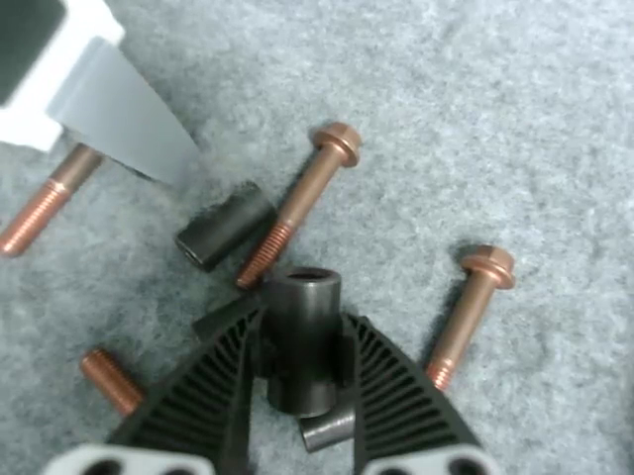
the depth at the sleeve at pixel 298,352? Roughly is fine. 0.11 metres
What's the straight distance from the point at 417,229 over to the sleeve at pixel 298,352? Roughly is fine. 0.08 metres
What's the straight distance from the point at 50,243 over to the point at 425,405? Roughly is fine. 0.14 metres
